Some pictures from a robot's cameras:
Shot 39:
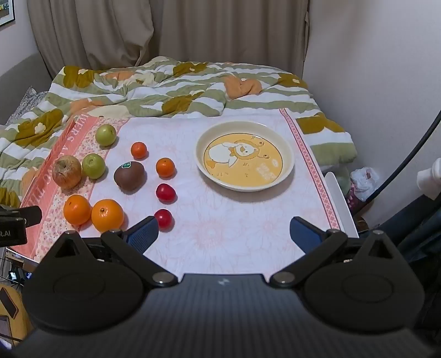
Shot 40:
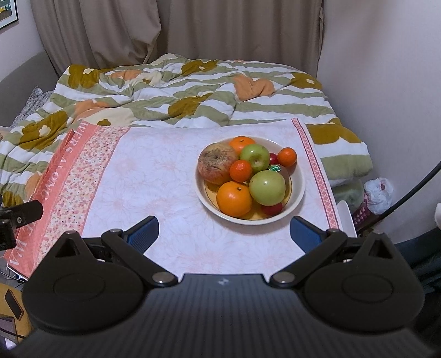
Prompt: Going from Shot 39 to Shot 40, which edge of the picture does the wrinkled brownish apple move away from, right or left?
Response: left

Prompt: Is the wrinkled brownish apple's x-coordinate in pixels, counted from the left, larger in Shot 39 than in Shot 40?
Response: no

